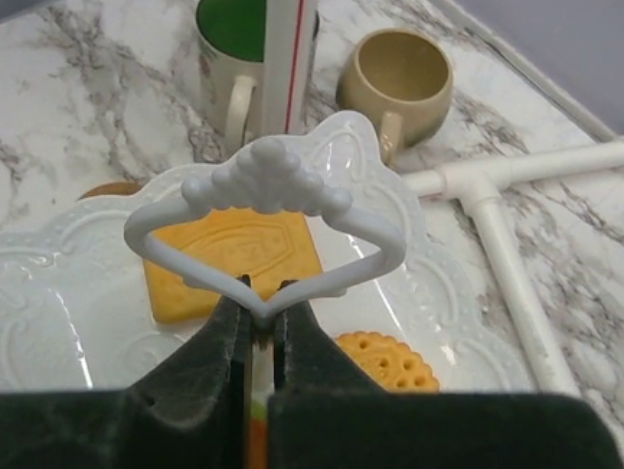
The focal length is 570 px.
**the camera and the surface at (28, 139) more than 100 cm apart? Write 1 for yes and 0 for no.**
0

